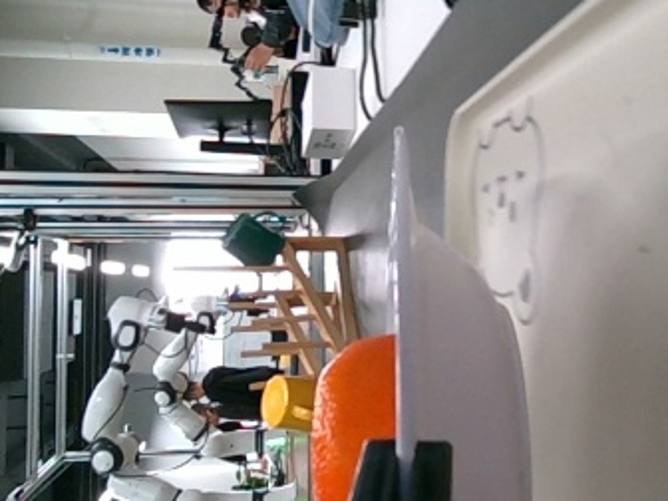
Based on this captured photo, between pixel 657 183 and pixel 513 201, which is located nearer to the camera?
pixel 657 183

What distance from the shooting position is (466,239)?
0.435 meters

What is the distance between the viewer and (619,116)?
241 mm

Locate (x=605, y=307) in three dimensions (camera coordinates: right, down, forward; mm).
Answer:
(92, 19, 252)

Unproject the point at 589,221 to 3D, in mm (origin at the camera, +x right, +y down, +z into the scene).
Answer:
(91, -10, 265)

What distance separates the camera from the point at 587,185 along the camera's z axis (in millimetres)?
267

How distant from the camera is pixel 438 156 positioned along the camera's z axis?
0.526 m

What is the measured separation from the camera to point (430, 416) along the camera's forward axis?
0.168 meters

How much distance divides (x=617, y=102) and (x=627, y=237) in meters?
0.045

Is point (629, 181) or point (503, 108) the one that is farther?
point (503, 108)

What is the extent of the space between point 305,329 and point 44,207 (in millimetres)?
1142

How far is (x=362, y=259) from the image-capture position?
944 millimetres

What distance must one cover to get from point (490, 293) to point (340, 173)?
3.337 ft

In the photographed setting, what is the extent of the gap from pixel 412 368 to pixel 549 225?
16.0 centimetres

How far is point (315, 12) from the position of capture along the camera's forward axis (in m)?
1.190

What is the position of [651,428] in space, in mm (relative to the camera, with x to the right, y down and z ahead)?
(94, 53, 219)

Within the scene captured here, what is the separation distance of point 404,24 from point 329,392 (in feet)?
1.922

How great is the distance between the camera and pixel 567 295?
0.286 metres

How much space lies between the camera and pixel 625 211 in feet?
0.782

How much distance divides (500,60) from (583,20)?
137 millimetres
